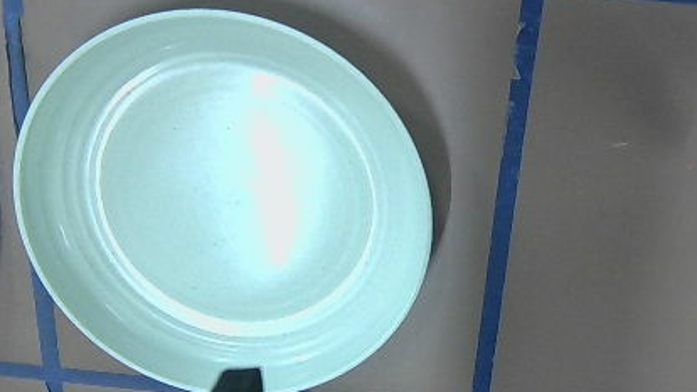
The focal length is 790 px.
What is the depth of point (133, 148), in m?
0.376
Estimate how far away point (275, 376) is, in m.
0.405
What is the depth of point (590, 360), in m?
0.421
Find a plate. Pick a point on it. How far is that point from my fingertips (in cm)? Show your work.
Where the fingertips would meet: pixel (498, 385), depth ≈ 15.9 cm
Plate: pixel (221, 192), depth ≈ 38.5 cm
Ahead = object depth - fingertip depth = 38.5 - 15.9 = 22.6 cm
Right of the fingertips ≈ -11.9 cm
Down from the fingertips ≈ -4.0 cm
Straight-line distance = √(ahead² + right² + down²) = √(22.6² + (-11.9)² + (-4.0)²) = 25.9 cm
